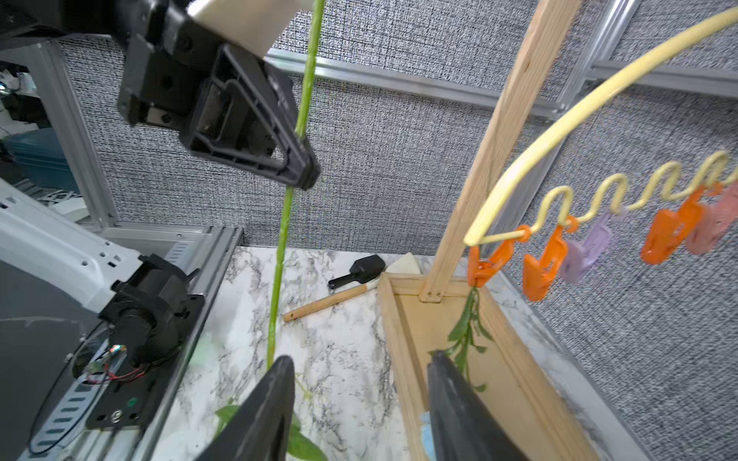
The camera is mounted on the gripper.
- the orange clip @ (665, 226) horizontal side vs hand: Right.
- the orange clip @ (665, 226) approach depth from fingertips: 14.1 cm.
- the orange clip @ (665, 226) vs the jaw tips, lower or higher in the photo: Higher.
